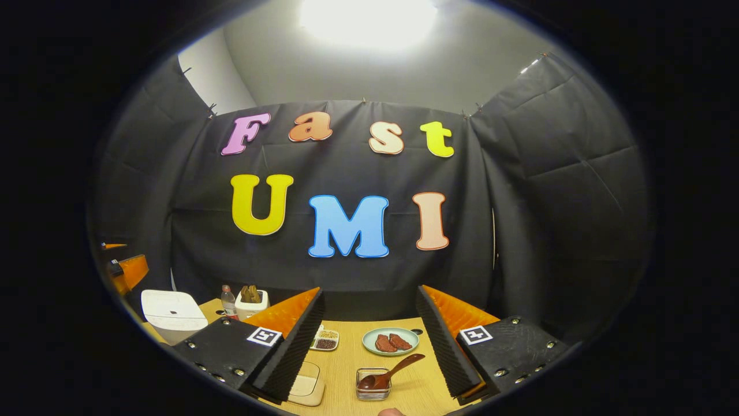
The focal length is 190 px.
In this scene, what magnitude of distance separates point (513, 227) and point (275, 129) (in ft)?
4.404

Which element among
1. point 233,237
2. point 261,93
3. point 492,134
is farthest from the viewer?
point 261,93

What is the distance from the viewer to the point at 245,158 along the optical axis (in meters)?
0.769

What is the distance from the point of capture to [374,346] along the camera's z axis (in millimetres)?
482

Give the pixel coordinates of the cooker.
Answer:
(170,312)

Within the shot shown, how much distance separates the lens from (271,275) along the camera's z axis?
69.2cm

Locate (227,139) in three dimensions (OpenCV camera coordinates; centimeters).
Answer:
(-84.4, -47.6, 76.5)

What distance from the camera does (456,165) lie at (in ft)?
3.036

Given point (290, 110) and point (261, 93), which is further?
point (261, 93)

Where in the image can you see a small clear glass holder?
(374,396)

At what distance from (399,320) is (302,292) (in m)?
0.451

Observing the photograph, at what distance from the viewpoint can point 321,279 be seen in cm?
72.2

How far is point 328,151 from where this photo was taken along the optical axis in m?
0.857

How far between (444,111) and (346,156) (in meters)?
0.824

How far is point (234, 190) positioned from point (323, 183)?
0.458 metres

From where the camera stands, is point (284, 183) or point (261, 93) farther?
point (261, 93)

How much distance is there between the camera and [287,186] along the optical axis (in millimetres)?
780

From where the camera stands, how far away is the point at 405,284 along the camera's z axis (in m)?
0.754

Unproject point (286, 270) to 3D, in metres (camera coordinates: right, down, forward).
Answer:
(-0.365, 0.290, 0.711)
